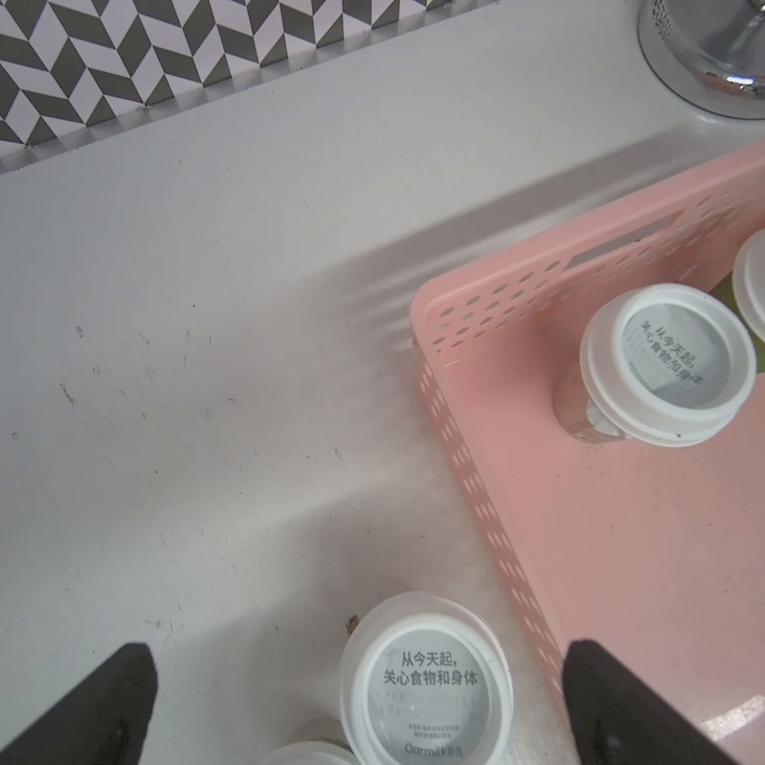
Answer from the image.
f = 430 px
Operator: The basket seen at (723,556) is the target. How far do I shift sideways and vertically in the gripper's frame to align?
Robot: right by 9 inches and down by 4 inches
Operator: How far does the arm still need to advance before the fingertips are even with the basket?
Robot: about 5 inches
